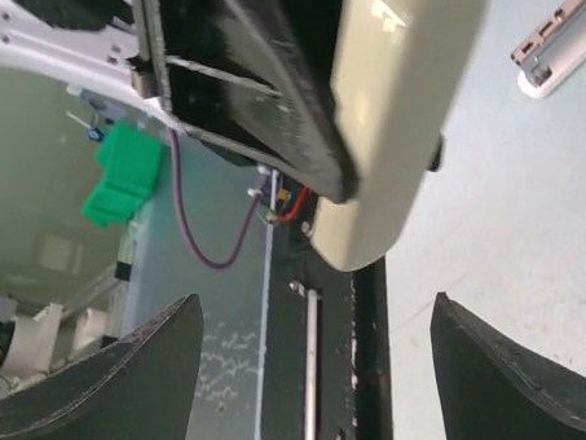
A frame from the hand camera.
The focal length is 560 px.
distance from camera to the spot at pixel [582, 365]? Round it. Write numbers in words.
twenty-nine centimetres

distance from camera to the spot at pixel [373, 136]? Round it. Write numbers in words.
fourteen centimetres

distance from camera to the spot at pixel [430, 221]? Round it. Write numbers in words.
forty-two centimetres

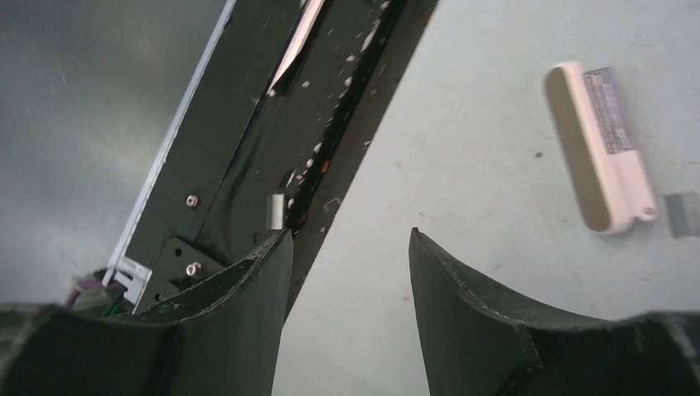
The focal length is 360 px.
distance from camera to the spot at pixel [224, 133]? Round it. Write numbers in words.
twenty-eight centimetres

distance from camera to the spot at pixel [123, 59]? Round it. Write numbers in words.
thirty-one centimetres

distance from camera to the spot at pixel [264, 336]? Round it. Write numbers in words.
ten centimetres

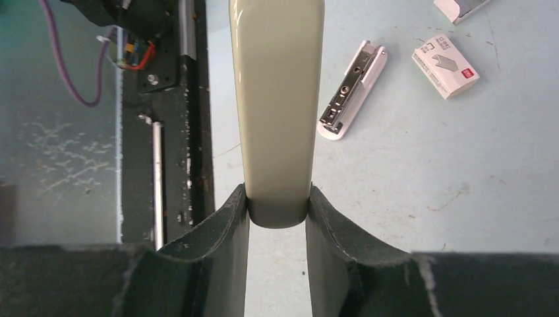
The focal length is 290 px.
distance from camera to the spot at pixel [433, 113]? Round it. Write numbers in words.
twenty-seven centimetres

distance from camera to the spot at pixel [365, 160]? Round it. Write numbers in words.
twenty-nine centimetres

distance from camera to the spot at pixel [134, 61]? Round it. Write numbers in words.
forty-one centimetres

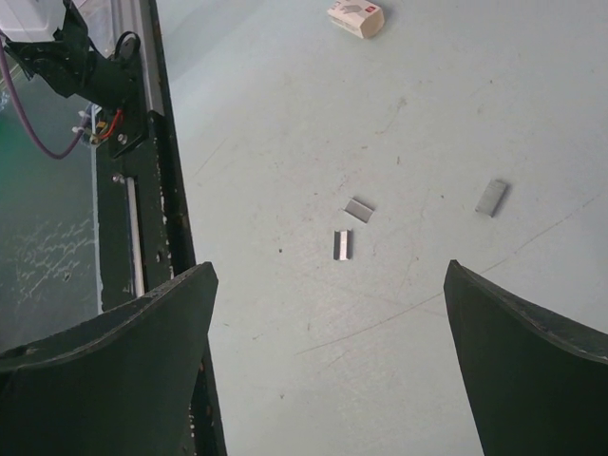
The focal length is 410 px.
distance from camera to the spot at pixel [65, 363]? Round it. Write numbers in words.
seven centimetres

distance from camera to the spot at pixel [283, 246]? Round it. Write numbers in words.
forty centimetres

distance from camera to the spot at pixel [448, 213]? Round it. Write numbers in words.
thirty-two centimetres

